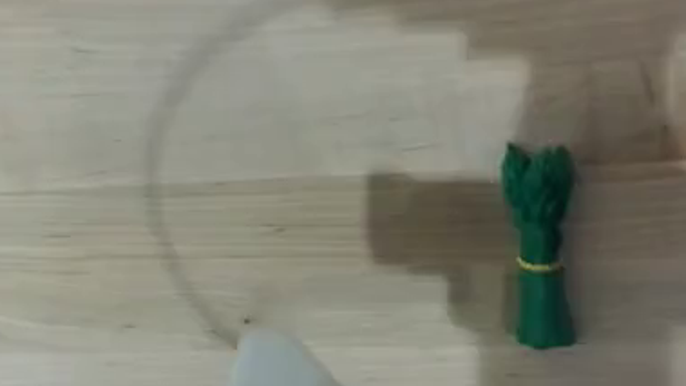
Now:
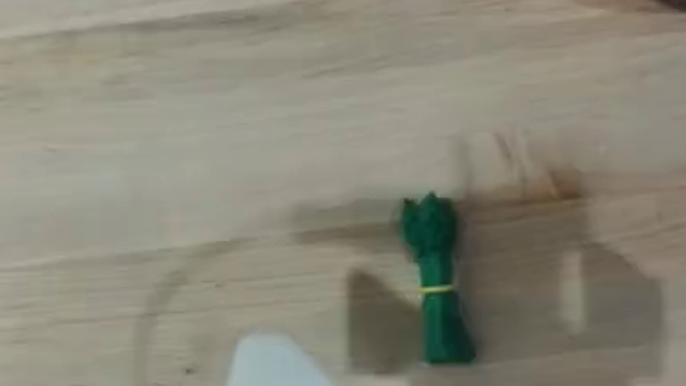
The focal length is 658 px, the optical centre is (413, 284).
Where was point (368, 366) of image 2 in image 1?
[453, 335]
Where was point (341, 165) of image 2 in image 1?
[432, 89]
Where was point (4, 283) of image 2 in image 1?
[43, 206]
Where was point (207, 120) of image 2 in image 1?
[268, 17]
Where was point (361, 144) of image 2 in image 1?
[460, 61]
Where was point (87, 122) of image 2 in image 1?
[124, 10]
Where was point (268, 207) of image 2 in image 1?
[341, 138]
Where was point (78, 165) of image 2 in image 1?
[116, 67]
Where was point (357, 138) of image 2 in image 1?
[456, 54]
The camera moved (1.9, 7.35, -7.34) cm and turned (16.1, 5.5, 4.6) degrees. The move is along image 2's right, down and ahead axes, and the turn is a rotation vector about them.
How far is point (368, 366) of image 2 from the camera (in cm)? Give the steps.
Match in image 1: (453, 335)
Lens distortion: small
With the camera's turn undone = (453, 335) rotated by (-16.1, -5.5, -4.6) degrees = (402, 529)
Parallax in y = 529 - 366 = 163 px
Pixels from centre = 529 - 284 = 245 px
Depth = (focal length × move down - pixels from centre × move ahead) / parallax = (658 × 7.35 - 245 × (-7.34)) / 163 = (4836.3 - (-1798.3)) / 163 = 6634.6 / 163 = 40.7 cm
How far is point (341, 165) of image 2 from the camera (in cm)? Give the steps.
Match in image 1: (432, 89)
Lens distortion: small
With the camera's turn undone = (432, 89) rotated by (-16.1, -5.5, -4.6) degrees = (361, 281)
Parallax in y = 281 - 165 = 116 px
Pixels from centre = 281 - 284 = -3 px
Depth = (focal length × move down - pixels from centre × move ahead) / parallax = (658 × 7.35 - (-3) × (-7.34)) / 116 = (4836.3 - 22.02) / 116 = 4814.28 / 116 = 41.5 cm
